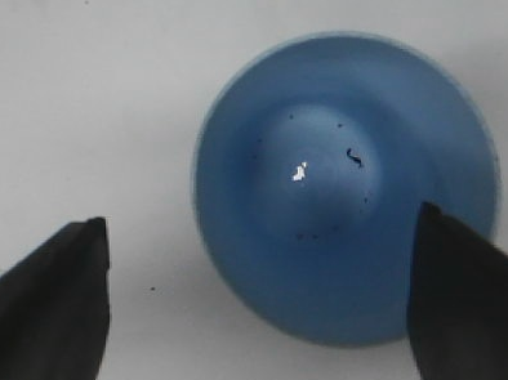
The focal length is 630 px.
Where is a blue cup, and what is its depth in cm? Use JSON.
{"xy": [341, 132], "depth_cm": 23.5}
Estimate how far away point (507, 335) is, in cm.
8.4
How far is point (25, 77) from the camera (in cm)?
23.4
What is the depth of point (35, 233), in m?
0.230
